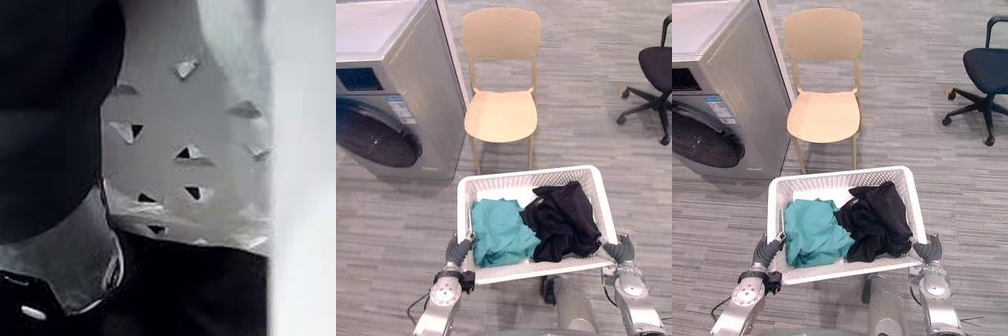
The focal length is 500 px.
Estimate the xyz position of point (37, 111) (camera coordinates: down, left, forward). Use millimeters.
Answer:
(-7, 16, 61)

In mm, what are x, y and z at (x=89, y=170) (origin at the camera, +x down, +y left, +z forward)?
(0, 12, 76)

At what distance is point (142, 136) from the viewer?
88 mm

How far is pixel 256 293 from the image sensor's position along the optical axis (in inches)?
4.40

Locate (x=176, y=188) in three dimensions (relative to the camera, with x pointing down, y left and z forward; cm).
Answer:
(0.4, -0.2, 10.0)

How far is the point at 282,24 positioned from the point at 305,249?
2.3 centimetres

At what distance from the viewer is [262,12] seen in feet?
0.18

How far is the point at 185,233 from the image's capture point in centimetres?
11.3

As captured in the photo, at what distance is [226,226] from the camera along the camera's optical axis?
0.11 m

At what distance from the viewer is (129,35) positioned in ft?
0.23

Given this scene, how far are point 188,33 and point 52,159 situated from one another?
0.99 inches

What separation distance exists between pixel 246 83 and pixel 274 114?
0.02 m

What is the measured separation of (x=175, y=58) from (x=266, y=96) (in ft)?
0.05

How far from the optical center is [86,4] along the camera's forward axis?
0.05m

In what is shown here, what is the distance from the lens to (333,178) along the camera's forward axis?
0.155ft

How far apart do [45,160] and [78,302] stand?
0.147 feet

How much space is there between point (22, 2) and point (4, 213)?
0.111 ft

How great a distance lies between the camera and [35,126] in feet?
0.20
